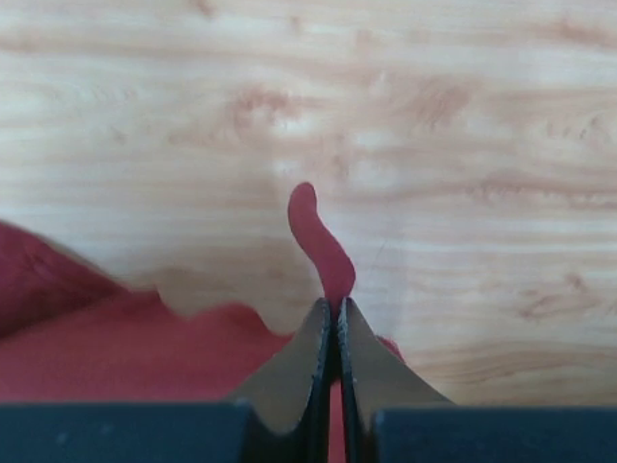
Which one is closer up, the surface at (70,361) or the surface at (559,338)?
surface at (70,361)
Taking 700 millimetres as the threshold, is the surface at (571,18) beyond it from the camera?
no
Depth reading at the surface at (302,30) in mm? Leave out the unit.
328
